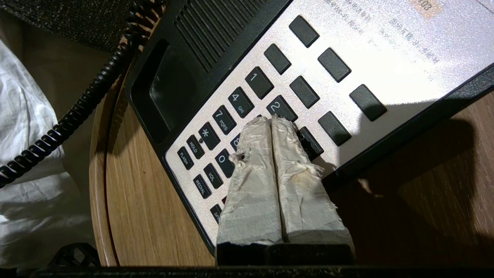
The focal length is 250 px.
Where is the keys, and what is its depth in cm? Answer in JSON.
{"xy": [239, 102], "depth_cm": 13.7}
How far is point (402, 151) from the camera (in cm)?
13.7
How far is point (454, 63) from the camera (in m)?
0.089
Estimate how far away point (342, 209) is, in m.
0.154
